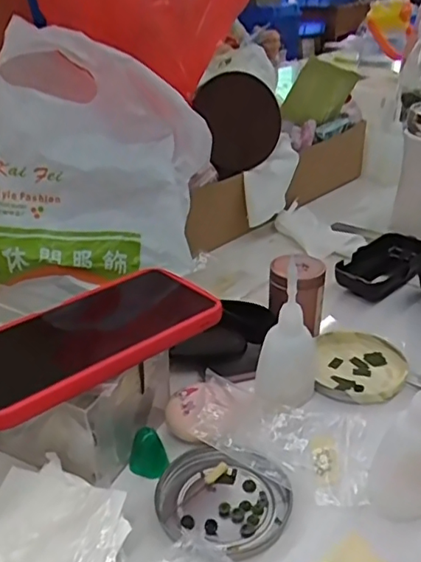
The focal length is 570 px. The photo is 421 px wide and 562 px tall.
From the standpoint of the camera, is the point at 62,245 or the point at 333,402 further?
the point at 62,245

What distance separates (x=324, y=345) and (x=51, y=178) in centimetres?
27.0

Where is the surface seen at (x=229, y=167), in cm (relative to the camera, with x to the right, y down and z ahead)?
(2.2, -13.3, 67.5)

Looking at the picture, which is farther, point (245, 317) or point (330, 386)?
point (245, 317)

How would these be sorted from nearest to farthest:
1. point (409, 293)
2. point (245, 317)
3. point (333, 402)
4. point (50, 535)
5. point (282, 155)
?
point (50, 535) < point (333, 402) < point (245, 317) < point (409, 293) < point (282, 155)

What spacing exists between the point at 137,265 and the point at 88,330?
161mm

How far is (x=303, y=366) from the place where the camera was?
40.5 centimetres

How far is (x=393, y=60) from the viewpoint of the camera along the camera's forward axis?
128.3 cm

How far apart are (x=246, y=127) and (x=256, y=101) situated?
3.1cm

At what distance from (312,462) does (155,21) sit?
0.385m

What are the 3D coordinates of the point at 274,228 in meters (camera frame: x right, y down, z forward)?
(0.076, -0.062, 0.678)

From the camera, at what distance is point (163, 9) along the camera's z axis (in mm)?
503

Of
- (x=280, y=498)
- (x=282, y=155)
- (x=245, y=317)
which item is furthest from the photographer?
(x=282, y=155)

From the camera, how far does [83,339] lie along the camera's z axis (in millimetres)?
645

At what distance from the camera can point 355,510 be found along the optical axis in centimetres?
32.6

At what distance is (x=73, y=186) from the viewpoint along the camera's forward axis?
0.496 m

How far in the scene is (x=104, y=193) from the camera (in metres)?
0.499

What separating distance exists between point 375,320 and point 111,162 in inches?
10.82

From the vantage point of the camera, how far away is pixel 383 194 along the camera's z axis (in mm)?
762

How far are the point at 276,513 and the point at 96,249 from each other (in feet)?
0.885

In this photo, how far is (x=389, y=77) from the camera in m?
1.059

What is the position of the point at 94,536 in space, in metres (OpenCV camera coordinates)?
(-0.061, 0.134, 0.294)
